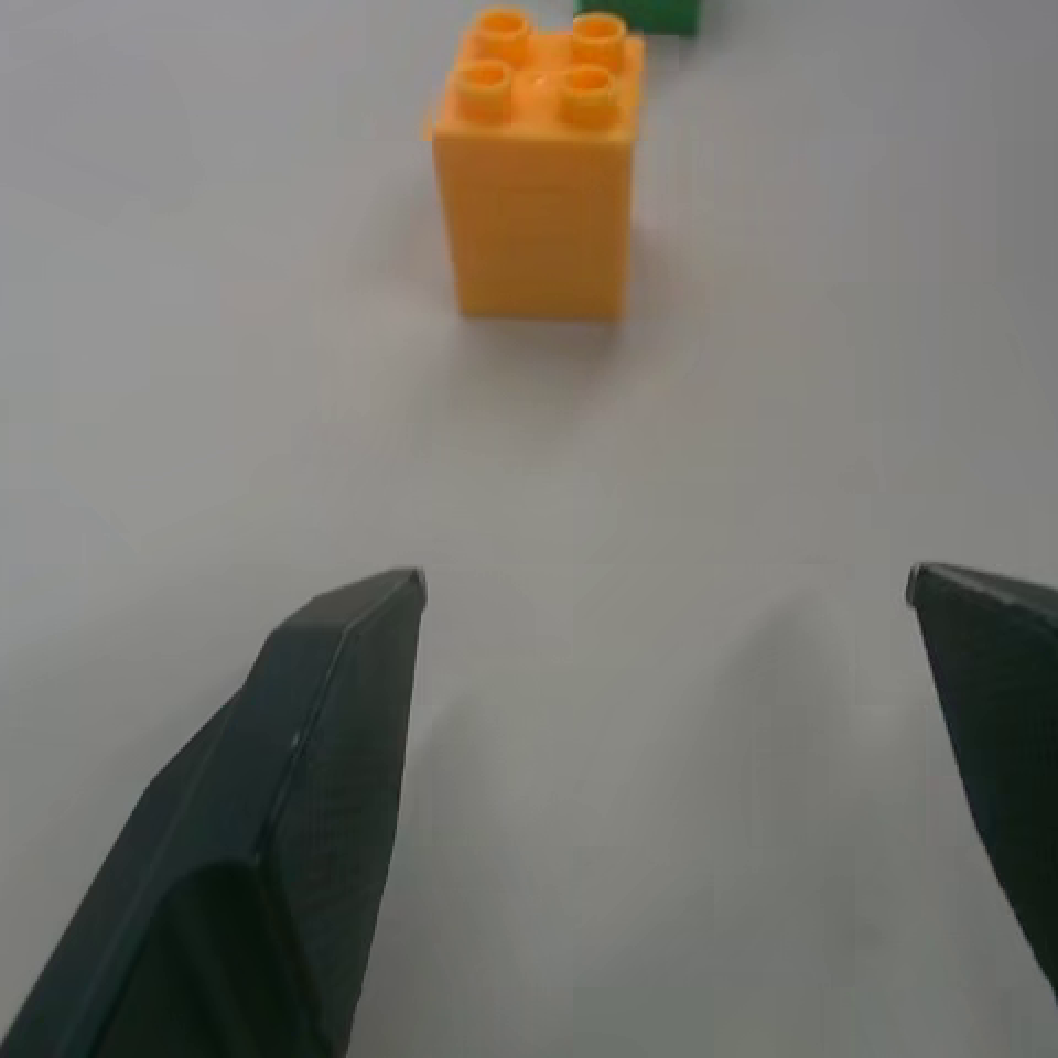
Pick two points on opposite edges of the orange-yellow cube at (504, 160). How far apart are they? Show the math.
True span ≈ 3.0 cm
Endpoints: (433, 155), (631, 170)
Span in the image = √((631 - 433)² + (170 - 155)²) = 199 px
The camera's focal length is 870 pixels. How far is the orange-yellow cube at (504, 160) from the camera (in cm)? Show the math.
Depth = focal length · true span / span in the image = 870 · 3.0 / 199 = 13.1 cm
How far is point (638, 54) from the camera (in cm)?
14.0
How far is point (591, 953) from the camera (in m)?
0.091
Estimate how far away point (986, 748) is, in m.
0.081
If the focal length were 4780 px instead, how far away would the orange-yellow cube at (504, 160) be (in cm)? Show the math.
Depth = focal length · true span / span in the image = 4780 · 3.0 / 199 = 72.1 cm
